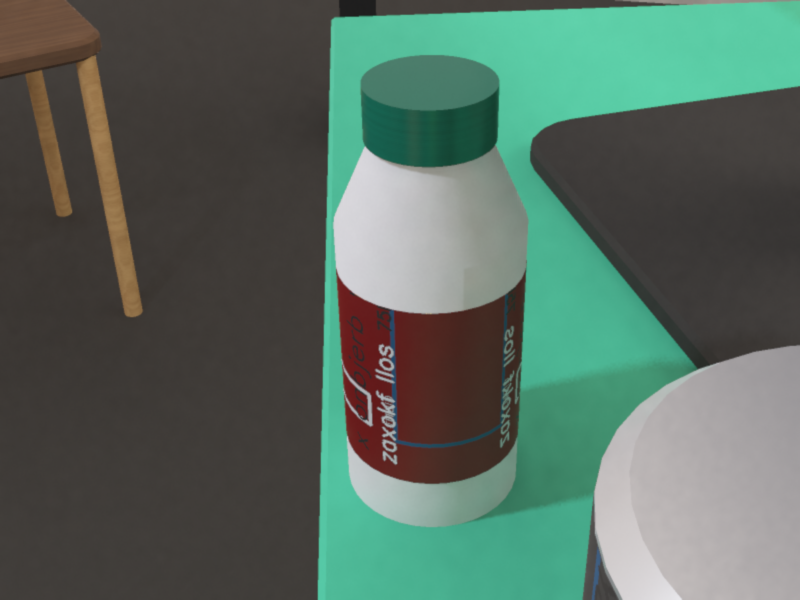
(1) Now determine: the spot at 606,143 or the spot at 398,418, which is farther from the camera?
A. the spot at 606,143
B. the spot at 398,418
Solution: A
(2) What's the camera depth reading for the bottle located at 431,295?
A. 24.3 centimeters
B. 15.1 centimeters
Solution: A
(3) In this picture, how far from the camera is the spot at 39,570?
A. 132.9 centimeters
B. 558.1 centimeters
C. 272.3 centimeters
D. 1143.9 centimeters
Solution: A
(4) Camera-to-spot at 201,5 range?
A. 481.8 centimeters
B. 297.2 centimeters
C. 781.3 centimeters
Solution: B
